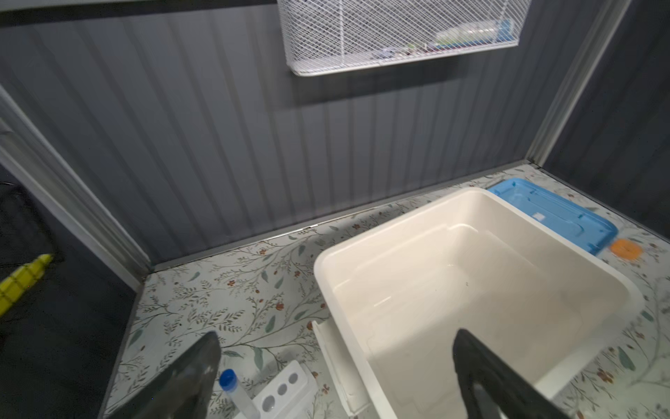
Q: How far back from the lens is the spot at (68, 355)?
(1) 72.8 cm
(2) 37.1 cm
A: 2
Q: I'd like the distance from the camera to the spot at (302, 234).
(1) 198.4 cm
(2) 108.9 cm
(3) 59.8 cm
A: 3
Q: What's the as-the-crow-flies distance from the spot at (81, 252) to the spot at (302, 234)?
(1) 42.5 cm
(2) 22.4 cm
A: 1
